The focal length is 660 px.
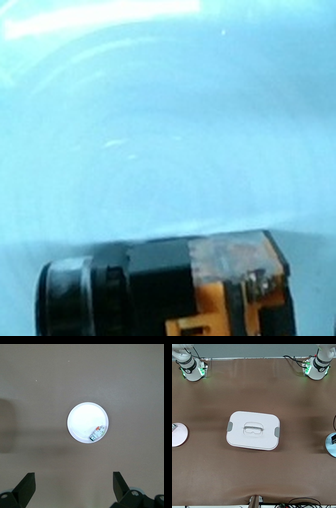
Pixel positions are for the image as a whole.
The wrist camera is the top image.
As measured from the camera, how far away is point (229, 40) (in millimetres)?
188

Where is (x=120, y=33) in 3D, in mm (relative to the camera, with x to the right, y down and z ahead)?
(-14, -39, 190)

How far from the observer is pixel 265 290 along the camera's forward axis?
173 mm

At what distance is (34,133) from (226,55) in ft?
0.204

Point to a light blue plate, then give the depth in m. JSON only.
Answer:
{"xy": [143, 63], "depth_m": 0.192}

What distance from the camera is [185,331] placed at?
17.5cm

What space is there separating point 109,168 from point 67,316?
46mm

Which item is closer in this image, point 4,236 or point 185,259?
point 185,259

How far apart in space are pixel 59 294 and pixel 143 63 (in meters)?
0.069

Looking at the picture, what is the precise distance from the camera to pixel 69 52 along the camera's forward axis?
19.3cm

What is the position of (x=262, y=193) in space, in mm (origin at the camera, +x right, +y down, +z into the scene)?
(28, 7, 197)

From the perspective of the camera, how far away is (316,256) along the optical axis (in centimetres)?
19.9

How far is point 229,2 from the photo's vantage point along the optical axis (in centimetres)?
18.4

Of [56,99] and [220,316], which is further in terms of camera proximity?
[56,99]

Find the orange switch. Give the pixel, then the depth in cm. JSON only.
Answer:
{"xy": [168, 309], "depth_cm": 17.5}

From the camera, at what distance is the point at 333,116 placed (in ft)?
0.619

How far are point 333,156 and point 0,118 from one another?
0.100 metres

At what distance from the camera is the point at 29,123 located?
0.657ft

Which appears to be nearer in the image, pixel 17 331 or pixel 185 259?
pixel 185 259
